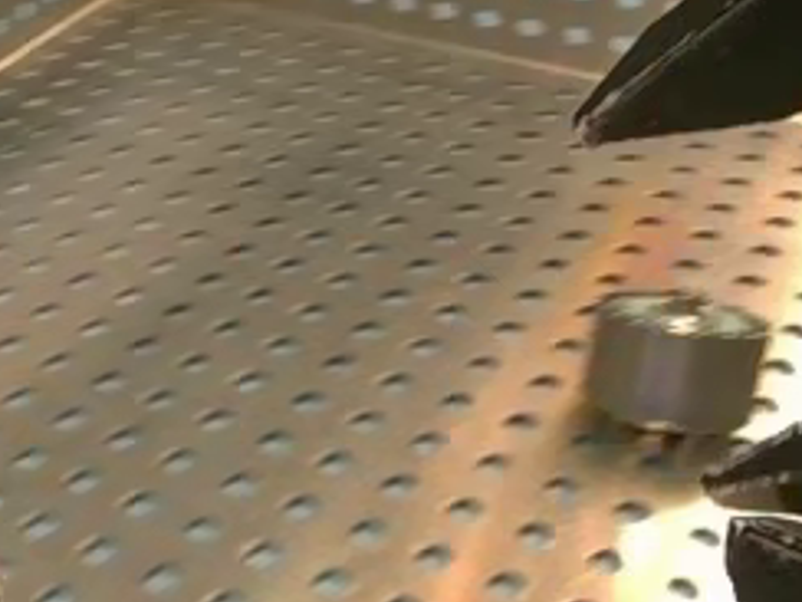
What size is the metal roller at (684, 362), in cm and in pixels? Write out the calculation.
Actual span ≈ 3.3 cm
Edges: (594, 354), (758, 370)
Span in the image = √((758 − 594)² + (370 − 354)²) = 165 px
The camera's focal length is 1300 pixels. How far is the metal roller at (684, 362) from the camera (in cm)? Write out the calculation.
Distance from the camera = focal length × actual span / span in the image = 1300 × 3.3 / 165 = 26.0 cm
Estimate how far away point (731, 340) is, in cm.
25.8
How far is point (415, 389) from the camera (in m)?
0.291
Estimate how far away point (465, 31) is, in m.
0.408
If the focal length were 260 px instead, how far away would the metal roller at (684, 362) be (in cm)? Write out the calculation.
Distance from the camera = focal length × actual span / span in the image = 260 × 3.3 / 165 = 5.2 cm
